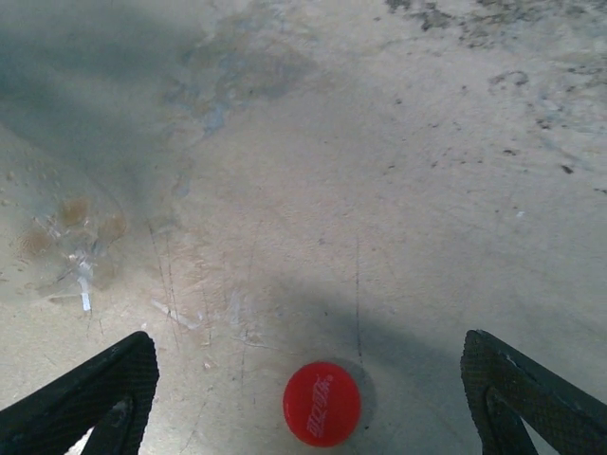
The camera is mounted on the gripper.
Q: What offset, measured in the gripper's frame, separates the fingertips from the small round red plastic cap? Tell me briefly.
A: 0.5 cm right, 4.9 cm down and 2.4 cm forward.
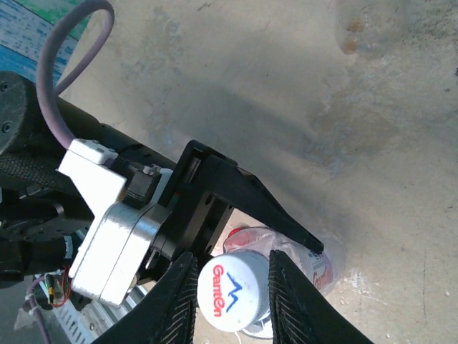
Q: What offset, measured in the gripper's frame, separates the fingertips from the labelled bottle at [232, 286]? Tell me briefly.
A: 0.0 cm left, 2.5 cm down and 1.3 cm forward.
